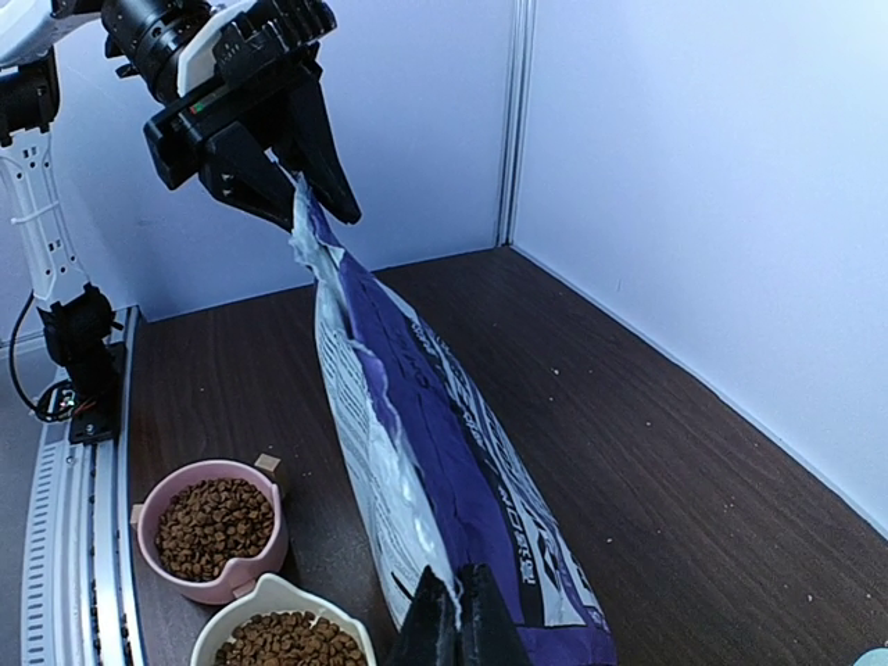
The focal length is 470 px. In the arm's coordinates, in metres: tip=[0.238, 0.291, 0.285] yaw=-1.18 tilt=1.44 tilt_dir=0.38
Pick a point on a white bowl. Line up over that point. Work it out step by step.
White bowl: at (272, 595)
Going straight down, the gripper lands: below the image
Offset right in the image: about -0.118 m
Offset up in the image: about 0.093 m
Image right, in the arm's axes = (cos(yaw), sin(yaw)) = (cos(-1.18), sin(-1.18)) = (0.381, -0.925)
Image up, in the arm's axes = (-sin(yaw), cos(yaw)) = (0.925, 0.381)
Move = offset right * image right + offset up * image up = -0.118 * (0.381, -0.925) + 0.093 * (0.925, 0.381) = (0.041, 0.145) m
Goal = tip + move = (0.238, 0.291) + (0.041, 0.145) = (0.279, 0.436) m
Distance to move = sqrt(0.041^2 + 0.145^2) = 0.151 m
Already lined up (within 0.02 m)? 0.151 >= 0.02, so no
